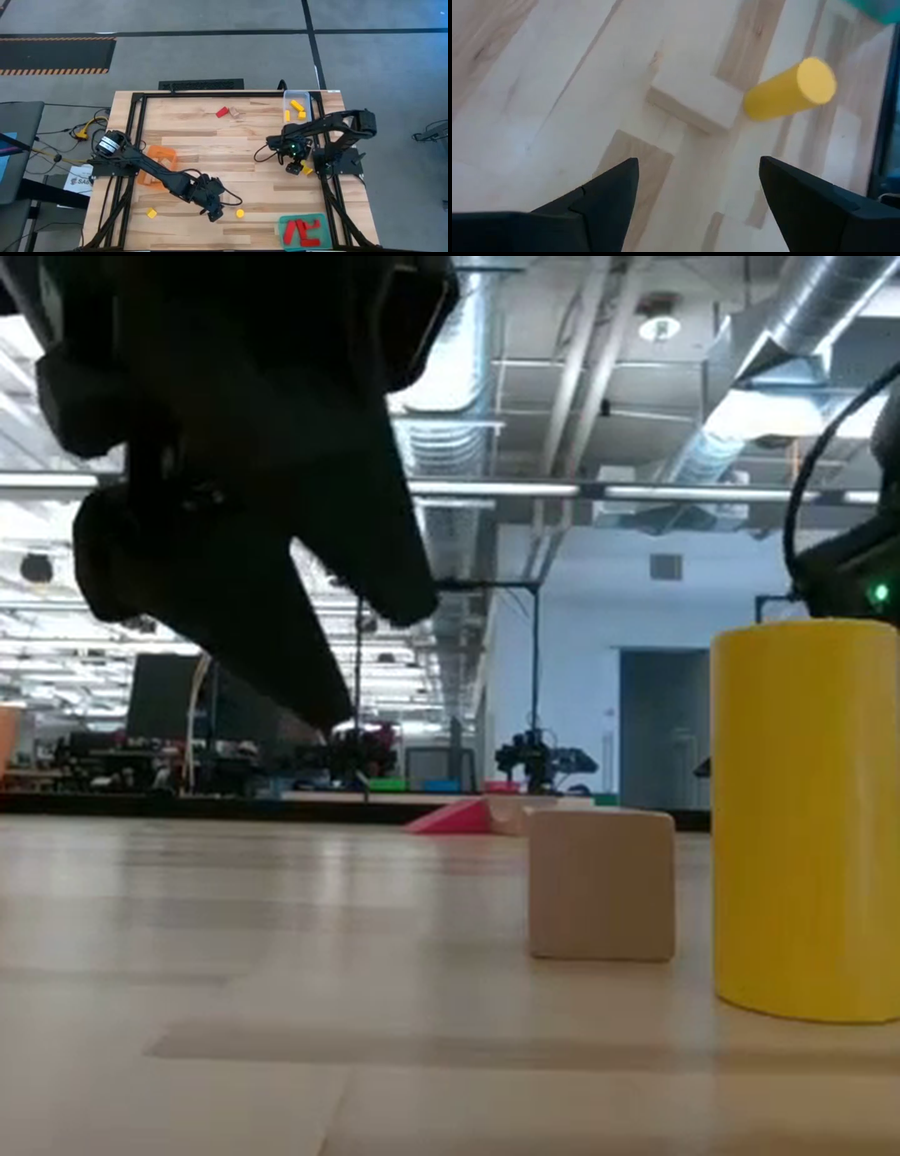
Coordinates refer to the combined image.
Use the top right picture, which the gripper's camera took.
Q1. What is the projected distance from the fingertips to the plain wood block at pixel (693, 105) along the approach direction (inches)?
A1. 1.9 in

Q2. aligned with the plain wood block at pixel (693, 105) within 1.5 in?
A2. yep

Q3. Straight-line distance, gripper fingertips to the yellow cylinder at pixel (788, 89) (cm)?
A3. 8.1 cm

